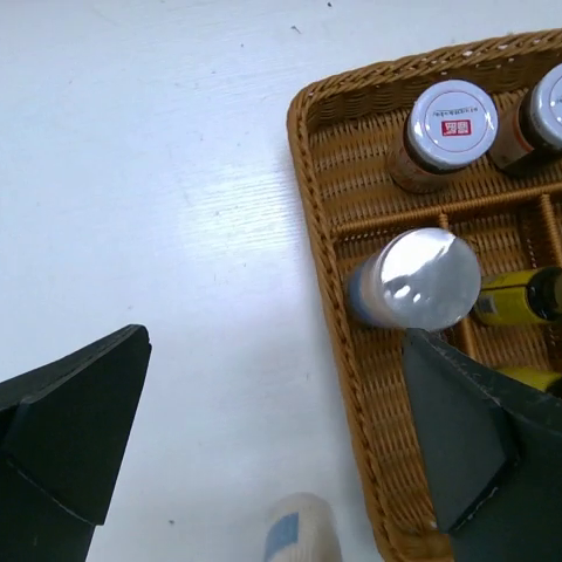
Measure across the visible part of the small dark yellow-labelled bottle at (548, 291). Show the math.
Actual size ≈ 3.5 cm
Edges: (546, 267), (552, 321)
Apparent size = sqrt((552 - 546)^2 + (321 - 267)^2) = 54 px
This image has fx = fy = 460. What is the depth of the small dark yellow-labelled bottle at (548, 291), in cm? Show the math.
Depth = focal length * actual size / apparent size = 460 * 3.5 / 54 = 29.8 cm
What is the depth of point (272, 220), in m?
0.42
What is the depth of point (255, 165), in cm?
42.7
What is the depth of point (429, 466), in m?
0.12
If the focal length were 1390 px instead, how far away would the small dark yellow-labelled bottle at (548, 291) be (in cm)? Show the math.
Depth = focal length * actual size / apparent size = 1390 * 3.5 / 54 = 90.1 cm
